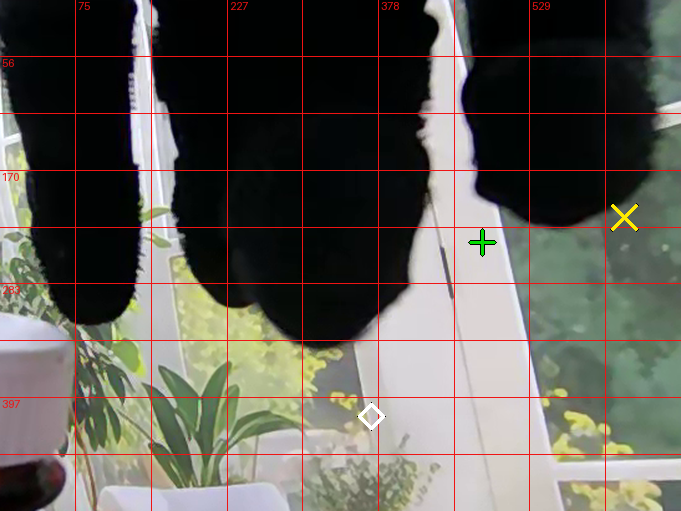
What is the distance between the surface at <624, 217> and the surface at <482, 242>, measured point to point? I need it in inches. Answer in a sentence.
It comes to 3.7 inches.
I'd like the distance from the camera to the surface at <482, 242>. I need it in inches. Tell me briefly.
Close to 19.9 inches.
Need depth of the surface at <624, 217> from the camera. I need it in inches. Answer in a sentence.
The surface at <624, 217> sits about 17.8 inches away.
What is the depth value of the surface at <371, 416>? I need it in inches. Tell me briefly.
21.7 inches from the camera.
